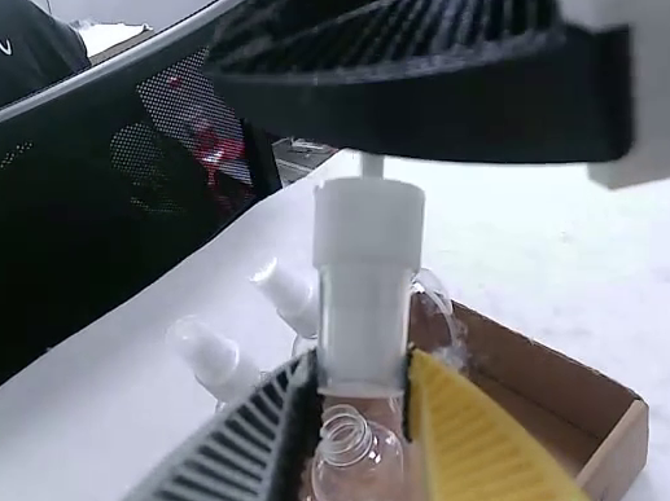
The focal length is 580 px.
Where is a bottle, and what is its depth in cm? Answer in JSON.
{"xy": [226, 370], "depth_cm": 24.1}
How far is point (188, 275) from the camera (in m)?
0.53
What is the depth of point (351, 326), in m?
0.12
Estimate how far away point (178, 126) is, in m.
0.58
